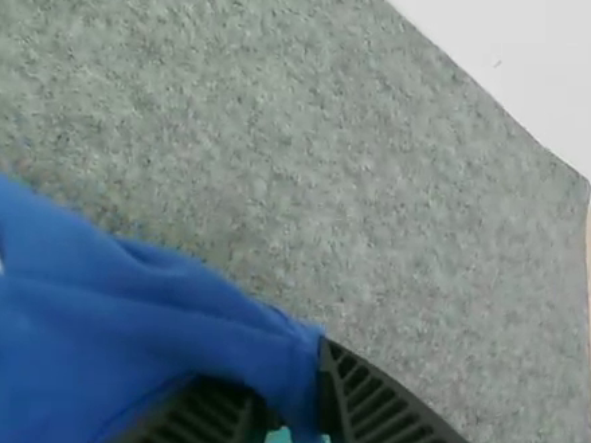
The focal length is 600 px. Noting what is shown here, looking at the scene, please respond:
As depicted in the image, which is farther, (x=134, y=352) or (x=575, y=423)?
(x=575, y=423)

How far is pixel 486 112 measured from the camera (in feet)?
1.443

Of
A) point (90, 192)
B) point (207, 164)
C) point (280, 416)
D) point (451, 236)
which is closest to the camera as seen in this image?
point (280, 416)

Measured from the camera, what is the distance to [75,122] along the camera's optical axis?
0.244 metres

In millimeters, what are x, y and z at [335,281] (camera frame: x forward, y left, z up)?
(301, -20, -30)

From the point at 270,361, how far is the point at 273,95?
0.213m

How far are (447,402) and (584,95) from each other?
10.26 inches

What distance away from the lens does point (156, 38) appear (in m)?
0.279

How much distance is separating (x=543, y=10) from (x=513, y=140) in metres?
0.097

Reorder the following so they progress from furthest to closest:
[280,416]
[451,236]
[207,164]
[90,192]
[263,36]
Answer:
[451,236] > [263,36] > [207,164] > [90,192] > [280,416]

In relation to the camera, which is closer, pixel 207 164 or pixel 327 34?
pixel 207 164

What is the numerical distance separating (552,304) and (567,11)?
19.9cm

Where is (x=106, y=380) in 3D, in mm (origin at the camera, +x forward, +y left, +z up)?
(126, 38, -32)

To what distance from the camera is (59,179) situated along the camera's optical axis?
23.4cm

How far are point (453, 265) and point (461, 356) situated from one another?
0.182ft

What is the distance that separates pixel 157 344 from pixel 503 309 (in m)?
0.308

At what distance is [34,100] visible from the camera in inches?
9.33

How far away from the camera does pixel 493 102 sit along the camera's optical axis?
1.474ft

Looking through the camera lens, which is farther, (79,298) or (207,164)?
(207,164)

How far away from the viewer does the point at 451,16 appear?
41.2 centimetres

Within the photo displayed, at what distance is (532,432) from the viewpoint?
1.197ft

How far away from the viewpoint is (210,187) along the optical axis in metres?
0.272

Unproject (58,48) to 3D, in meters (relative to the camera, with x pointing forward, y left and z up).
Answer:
(0.249, 0.093, 0.068)
